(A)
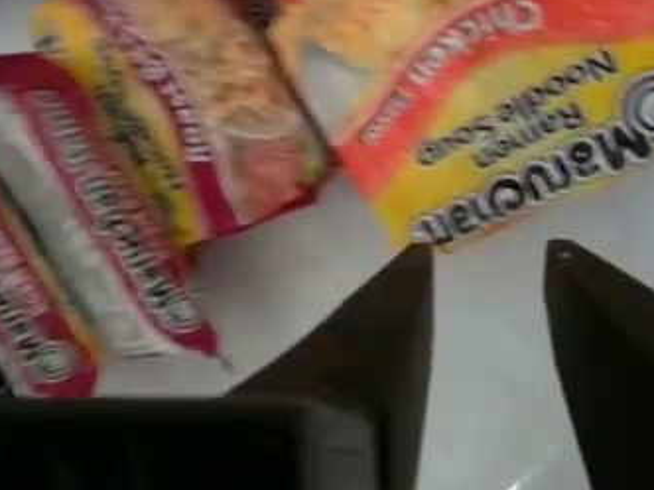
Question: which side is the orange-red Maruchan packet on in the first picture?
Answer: right

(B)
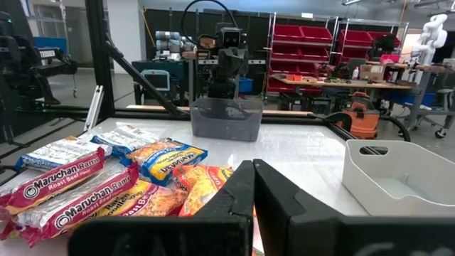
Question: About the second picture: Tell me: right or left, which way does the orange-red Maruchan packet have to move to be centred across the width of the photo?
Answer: right

